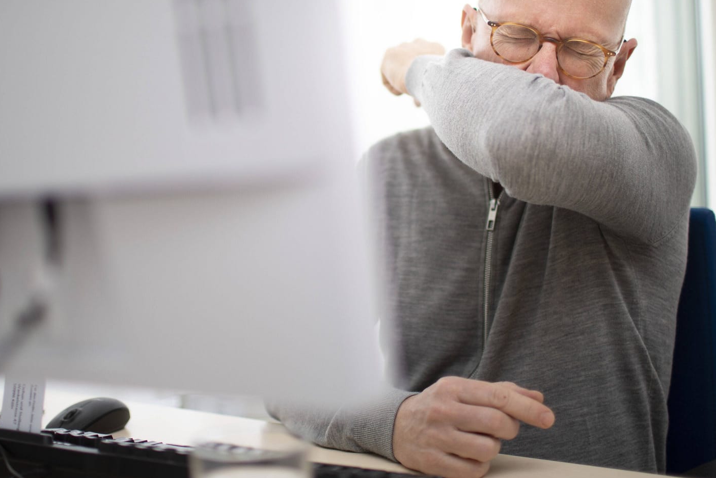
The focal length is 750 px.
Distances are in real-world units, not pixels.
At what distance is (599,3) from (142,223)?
0.87 metres

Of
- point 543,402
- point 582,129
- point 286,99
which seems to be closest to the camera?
point 286,99

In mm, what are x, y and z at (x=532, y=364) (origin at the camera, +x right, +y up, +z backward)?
(240, -171, -1046)

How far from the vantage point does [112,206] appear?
0.99 ft

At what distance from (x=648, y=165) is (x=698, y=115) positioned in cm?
217

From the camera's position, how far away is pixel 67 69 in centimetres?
31

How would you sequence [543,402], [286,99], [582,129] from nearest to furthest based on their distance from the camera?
[286,99], [582,129], [543,402]

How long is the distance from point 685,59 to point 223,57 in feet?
9.55

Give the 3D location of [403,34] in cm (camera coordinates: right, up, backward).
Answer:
(12, 54, -197)

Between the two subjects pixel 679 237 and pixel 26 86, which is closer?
pixel 26 86

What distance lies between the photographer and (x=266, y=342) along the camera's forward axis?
1.01 ft

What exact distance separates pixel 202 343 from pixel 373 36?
1.67m

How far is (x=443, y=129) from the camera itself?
92 cm

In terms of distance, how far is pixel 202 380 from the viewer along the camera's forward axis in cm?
31

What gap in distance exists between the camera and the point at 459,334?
1110 millimetres

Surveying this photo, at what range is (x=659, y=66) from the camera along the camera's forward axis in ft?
9.02

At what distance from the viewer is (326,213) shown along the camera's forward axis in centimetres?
31

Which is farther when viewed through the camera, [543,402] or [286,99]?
[543,402]

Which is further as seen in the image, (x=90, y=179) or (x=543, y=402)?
(x=543, y=402)

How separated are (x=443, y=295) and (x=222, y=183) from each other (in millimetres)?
859

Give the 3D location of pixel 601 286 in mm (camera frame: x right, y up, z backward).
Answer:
(338, -65, -1056)

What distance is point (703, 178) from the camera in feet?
9.24

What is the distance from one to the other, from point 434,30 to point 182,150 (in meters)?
1.84
